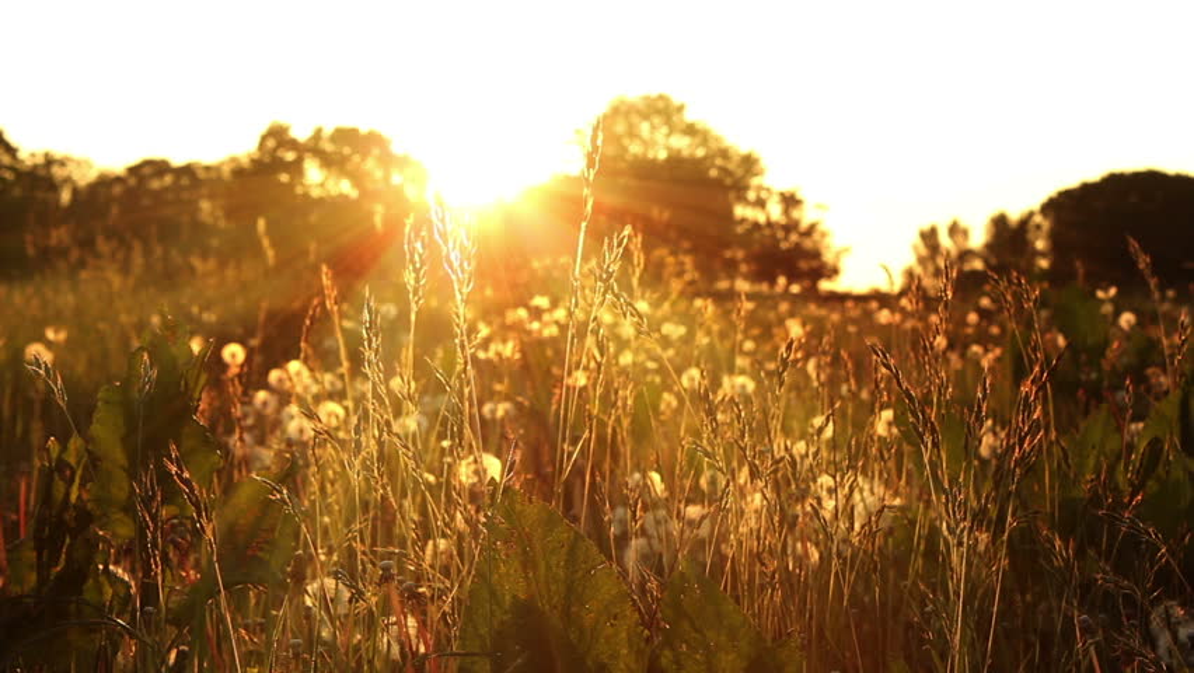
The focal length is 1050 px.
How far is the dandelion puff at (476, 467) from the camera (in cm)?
222.1
